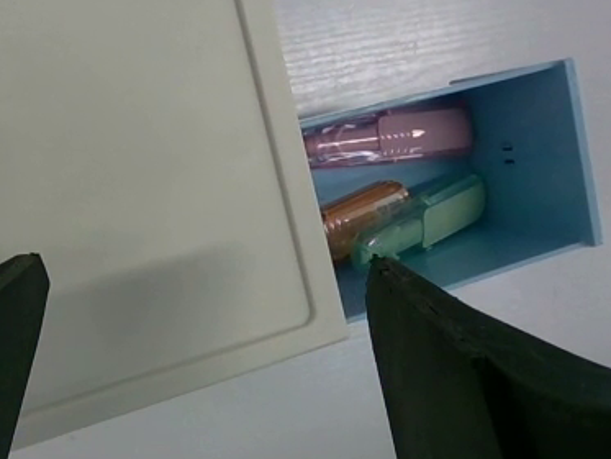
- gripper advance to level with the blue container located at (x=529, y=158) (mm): 101
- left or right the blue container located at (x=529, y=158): right
